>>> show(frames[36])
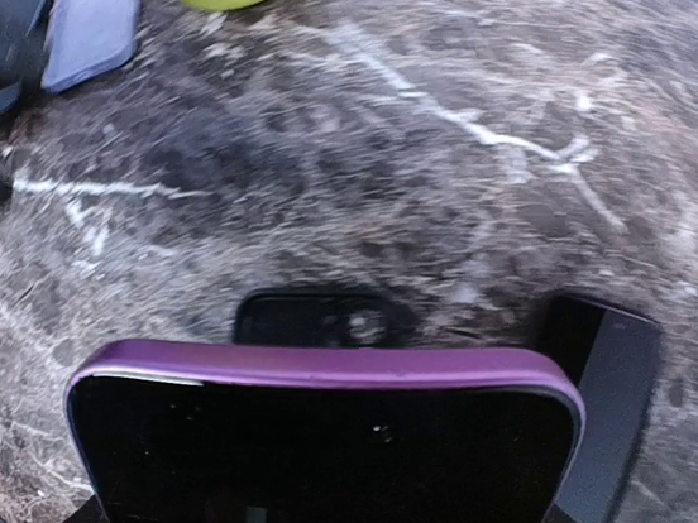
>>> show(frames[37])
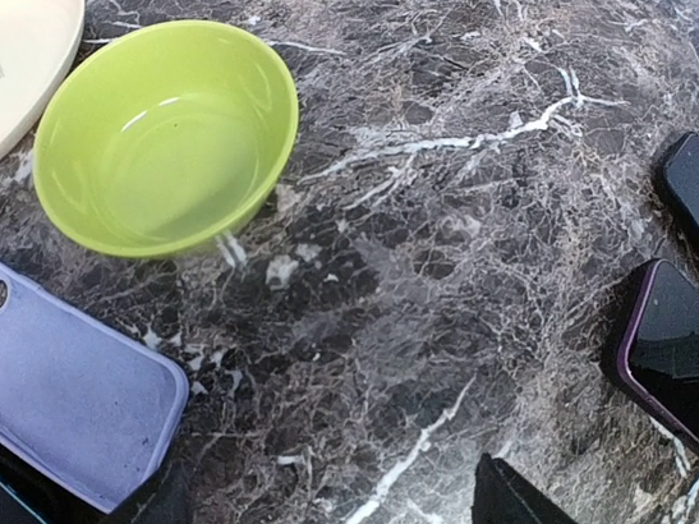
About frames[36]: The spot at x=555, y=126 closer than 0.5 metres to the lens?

yes

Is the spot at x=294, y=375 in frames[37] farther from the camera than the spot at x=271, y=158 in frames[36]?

no

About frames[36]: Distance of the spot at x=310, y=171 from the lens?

0.214 metres

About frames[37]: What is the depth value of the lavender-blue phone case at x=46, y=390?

0.162 metres

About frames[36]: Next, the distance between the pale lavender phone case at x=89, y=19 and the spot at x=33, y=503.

0.336 metres

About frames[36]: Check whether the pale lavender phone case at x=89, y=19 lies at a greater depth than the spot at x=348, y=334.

yes

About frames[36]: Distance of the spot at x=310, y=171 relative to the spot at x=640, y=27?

0.259 metres

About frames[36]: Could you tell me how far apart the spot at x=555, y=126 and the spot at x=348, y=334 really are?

0.158 metres

